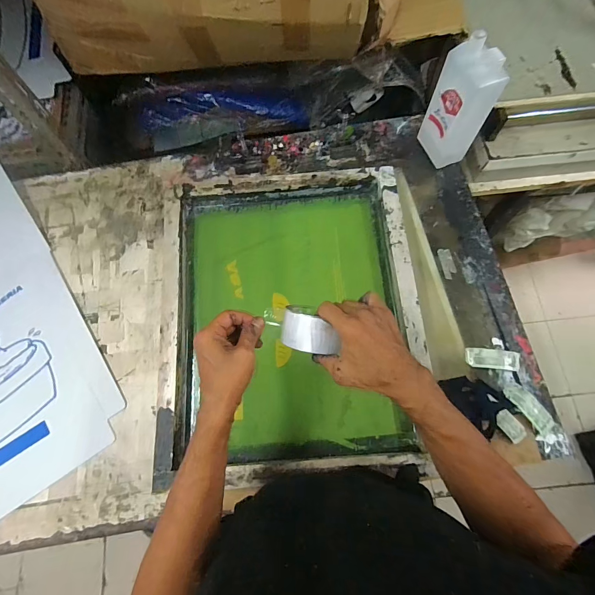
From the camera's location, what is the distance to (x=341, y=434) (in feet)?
1.822

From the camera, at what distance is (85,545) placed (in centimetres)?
118.4

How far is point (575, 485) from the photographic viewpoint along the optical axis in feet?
3.935

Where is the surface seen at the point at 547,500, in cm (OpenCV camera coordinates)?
(93.4, 76.1, 125.3)

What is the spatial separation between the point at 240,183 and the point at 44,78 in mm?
599

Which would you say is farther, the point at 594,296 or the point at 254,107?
the point at 594,296

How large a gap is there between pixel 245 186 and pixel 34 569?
1.492 m

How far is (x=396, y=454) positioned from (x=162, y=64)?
2.618 ft

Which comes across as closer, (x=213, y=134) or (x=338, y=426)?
(x=338, y=426)

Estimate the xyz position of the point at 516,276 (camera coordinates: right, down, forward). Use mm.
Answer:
(893, -87, 1366)

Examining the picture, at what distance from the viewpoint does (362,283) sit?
0.628m

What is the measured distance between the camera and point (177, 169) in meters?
0.728

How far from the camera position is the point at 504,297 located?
606 mm

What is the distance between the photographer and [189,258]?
2.172ft

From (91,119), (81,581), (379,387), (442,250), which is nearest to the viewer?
(379,387)

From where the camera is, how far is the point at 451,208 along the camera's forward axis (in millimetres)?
652

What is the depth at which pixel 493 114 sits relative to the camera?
680mm

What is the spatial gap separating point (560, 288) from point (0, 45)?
1901mm

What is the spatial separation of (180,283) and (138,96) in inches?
23.00

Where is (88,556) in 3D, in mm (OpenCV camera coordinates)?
(-735, 909, 1176)

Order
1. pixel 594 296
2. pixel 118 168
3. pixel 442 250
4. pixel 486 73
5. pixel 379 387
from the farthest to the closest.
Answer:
pixel 594 296 > pixel 118 168 > pixel 442 250 > pixel 486 73 > pixel 379 387

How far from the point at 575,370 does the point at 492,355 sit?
995 millimetres

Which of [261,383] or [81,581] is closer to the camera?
[261,383]
